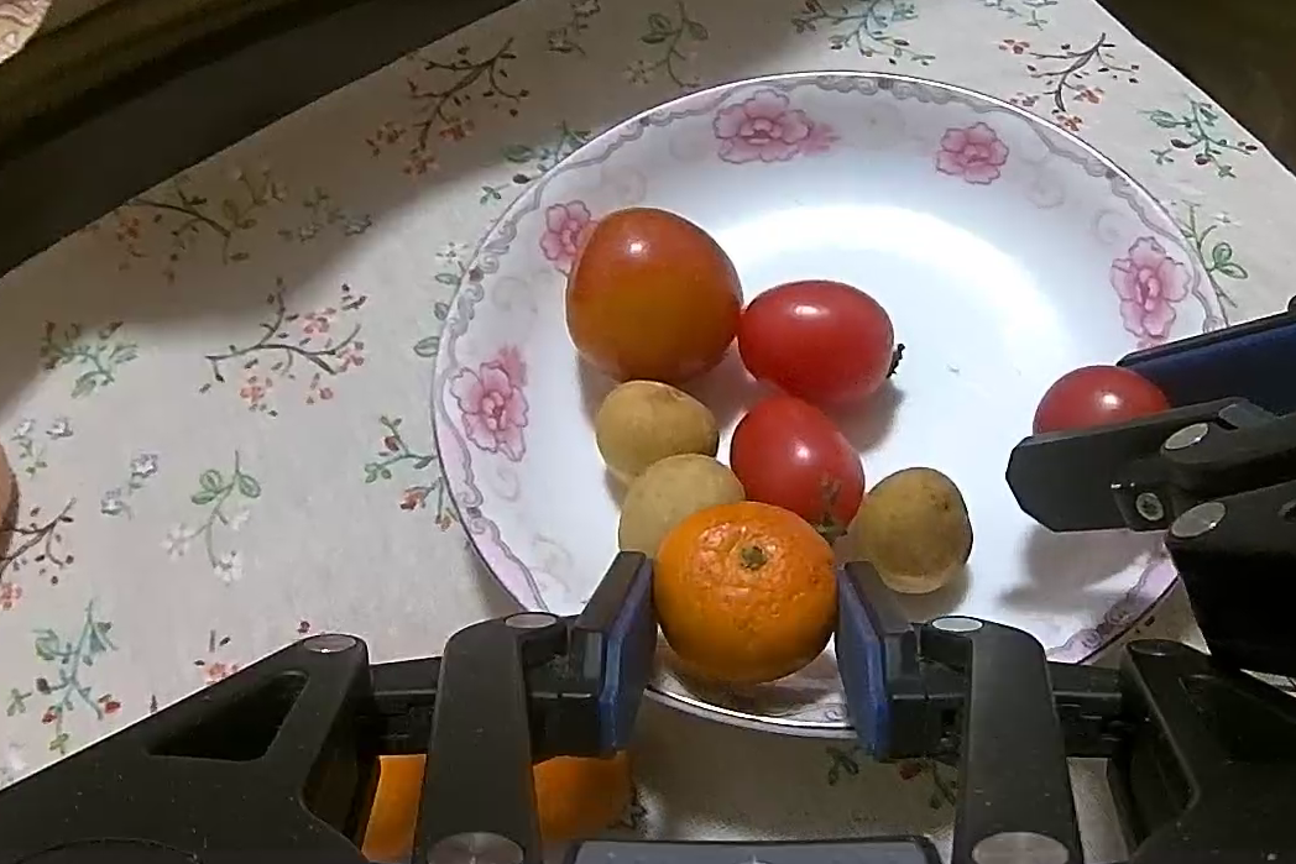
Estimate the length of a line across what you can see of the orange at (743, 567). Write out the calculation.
Real size: about 3.1 cm
Endpoints: (740, 503), (750, 682)
Size in pixels = sqrt((750 - 740)^2 + (682 - 503)^2) = 179 px
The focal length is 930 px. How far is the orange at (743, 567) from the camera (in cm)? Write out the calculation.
Depth = focal length * real size / size in pixels = 930 * 3.1 / 179 = 16.1 cm
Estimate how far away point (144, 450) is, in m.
0.231
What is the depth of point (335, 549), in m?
0.211
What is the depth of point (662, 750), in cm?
18.0
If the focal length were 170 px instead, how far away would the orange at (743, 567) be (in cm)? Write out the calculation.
Depth = focal length * real size / size in pixels = 170 * 3.1 / 179 = 2.9 cm
